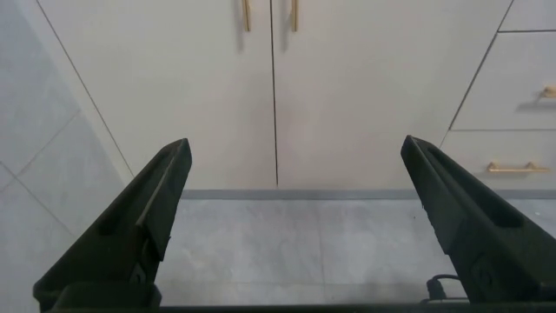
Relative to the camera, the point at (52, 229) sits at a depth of 58 cm.
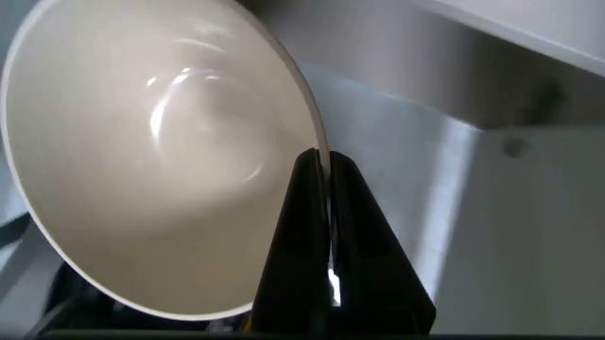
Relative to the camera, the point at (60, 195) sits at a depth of 16 cm.
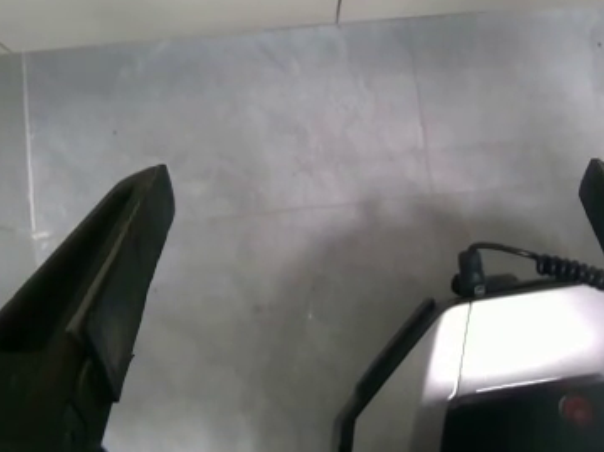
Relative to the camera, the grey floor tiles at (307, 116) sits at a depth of 79 cm.
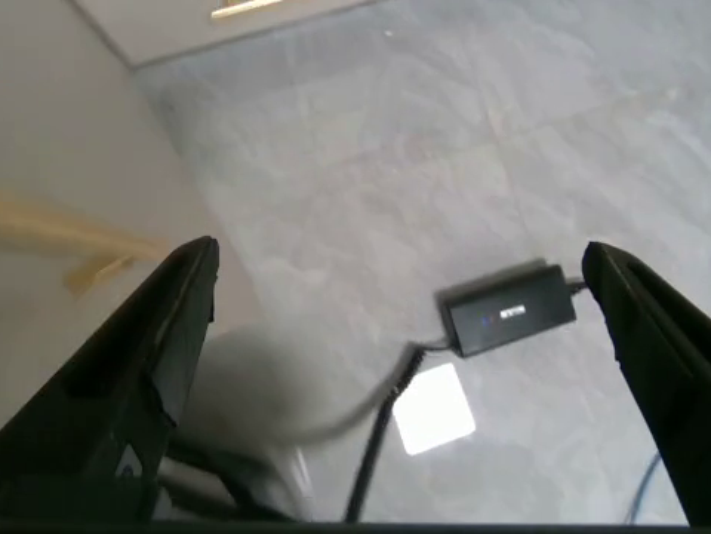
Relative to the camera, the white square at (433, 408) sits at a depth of 79 cm.
